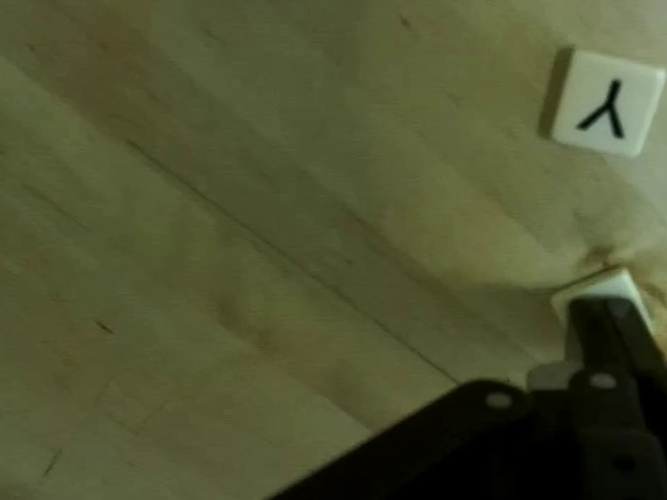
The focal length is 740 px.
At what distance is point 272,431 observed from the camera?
0.671 ft

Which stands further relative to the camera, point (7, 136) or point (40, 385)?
point (40, 385)

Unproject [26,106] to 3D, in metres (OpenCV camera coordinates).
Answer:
(-0.064, -0.030, 0.174)

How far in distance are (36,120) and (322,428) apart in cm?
10.0

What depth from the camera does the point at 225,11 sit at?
0.506 ft

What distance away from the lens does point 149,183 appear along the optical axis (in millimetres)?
176

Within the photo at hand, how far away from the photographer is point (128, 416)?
0.211 meters

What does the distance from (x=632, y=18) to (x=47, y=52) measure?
4.65 inches

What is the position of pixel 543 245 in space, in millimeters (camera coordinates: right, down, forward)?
(47, -1, 163)

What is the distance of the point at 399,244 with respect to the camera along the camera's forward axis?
170 millimetres

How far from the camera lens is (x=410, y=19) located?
0.147 meters

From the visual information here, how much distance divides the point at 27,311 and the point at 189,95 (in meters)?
0.075

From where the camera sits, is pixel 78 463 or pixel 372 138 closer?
pixel 372 138

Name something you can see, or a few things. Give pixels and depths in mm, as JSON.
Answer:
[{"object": "small pale letter tile", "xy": [591, 286], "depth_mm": 163}]

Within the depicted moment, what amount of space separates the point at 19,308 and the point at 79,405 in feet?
0.103

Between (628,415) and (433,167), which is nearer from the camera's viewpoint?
(628,415)

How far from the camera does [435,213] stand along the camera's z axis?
16.5 cm

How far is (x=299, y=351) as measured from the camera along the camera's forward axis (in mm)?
190
